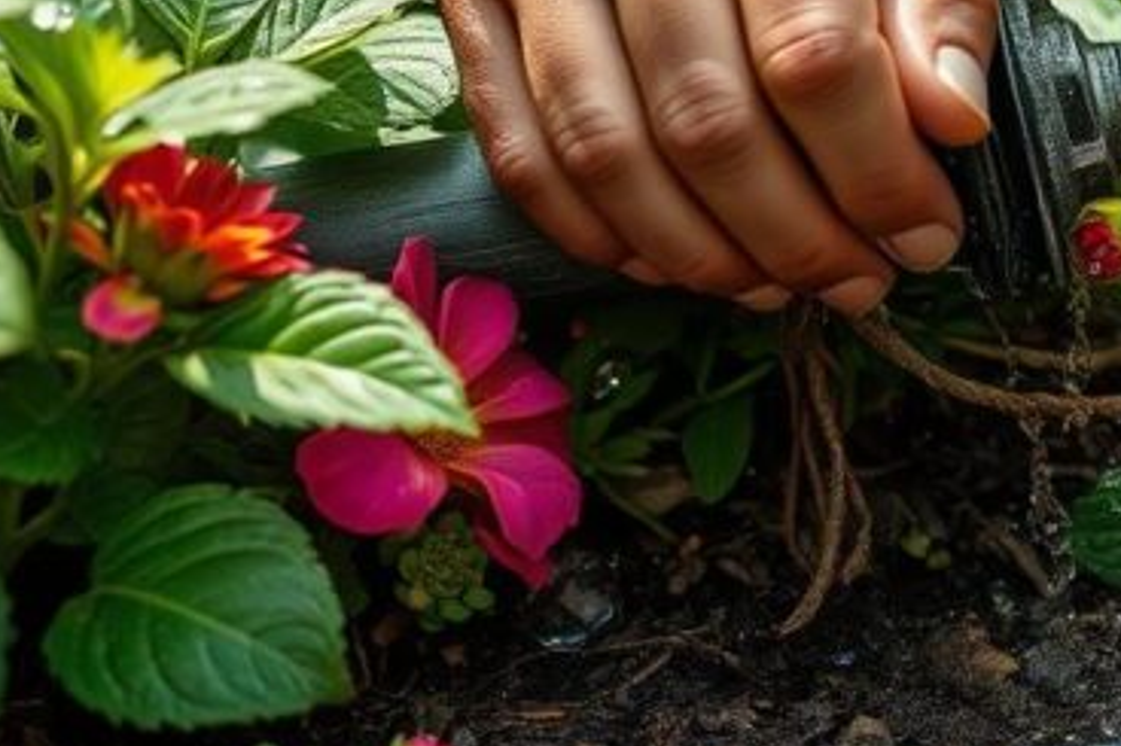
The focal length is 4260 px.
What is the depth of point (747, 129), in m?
0.894
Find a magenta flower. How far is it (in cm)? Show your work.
Position in the image: (449, 461)
Edge pixels: (467, 278), (476, 540)
Apparent size = sqrt((476 - 467)^2 + (540 - 278)^2) = 262 px
Real size: about 5.7 cm
Distance = focal length * real size / apparent size = 4260 * 5.7 / 262 = 92.7 cm
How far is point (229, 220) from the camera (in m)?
0.863
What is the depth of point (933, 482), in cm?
102.4
